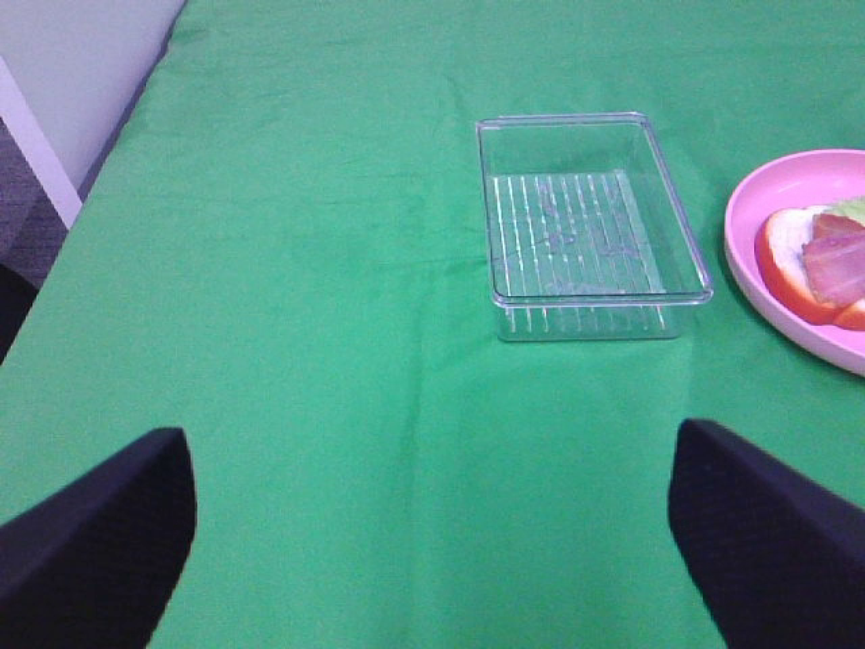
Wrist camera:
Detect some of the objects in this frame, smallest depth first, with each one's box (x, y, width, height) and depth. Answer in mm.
red meat slice: [803, 229, 62, 78], 444 mm
red meat slice: [812, 212, 53, 27], 466 mm
bread slice: [754, 206, 111, 124], 466 mm
green lettuce: [826, 196, 39, 30], 478 mm
pink plate: [724, 149, 141, 227], 513 mm

